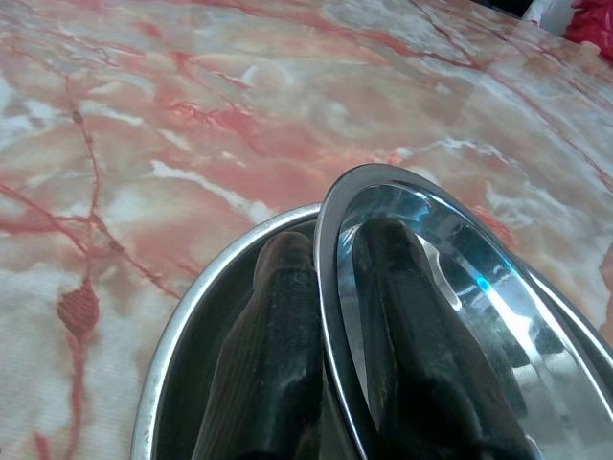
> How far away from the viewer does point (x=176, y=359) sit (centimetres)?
13.5 cm
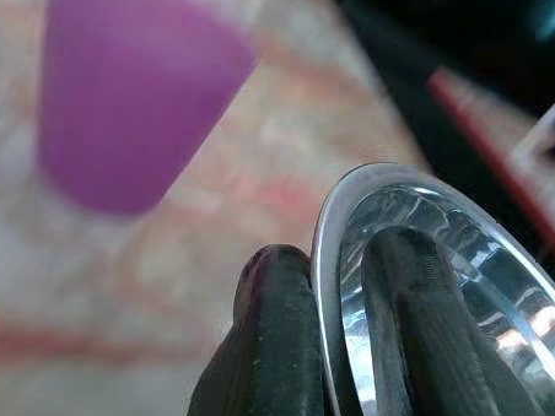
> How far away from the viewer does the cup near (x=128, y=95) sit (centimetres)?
16.3 cm
